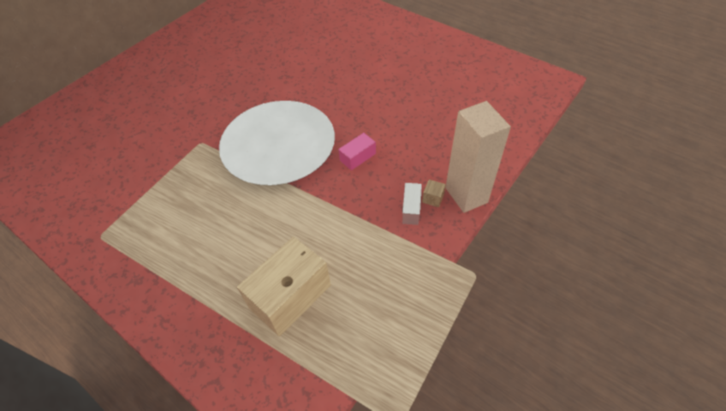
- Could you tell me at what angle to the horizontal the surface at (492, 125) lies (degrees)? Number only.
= 0
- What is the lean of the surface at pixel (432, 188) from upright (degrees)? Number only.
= 90
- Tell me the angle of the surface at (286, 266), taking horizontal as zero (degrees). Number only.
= 0
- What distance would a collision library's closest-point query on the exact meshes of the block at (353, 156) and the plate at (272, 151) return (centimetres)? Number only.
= 1.9
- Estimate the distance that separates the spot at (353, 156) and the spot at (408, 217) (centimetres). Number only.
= 16.5
